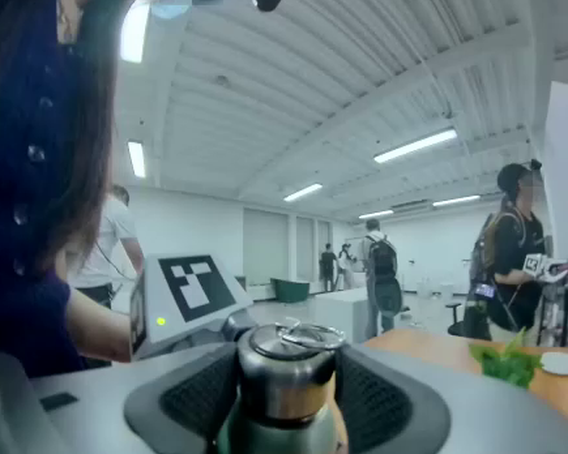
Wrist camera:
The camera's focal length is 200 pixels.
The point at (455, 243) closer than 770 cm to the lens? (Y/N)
Y
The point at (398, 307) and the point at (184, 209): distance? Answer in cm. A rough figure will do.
~400 cm
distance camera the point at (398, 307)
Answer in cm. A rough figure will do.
~152 cm
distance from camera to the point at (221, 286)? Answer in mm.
~145 mm
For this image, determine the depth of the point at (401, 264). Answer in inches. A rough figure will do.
~179 in
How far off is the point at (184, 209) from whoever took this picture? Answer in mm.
~3848 mm
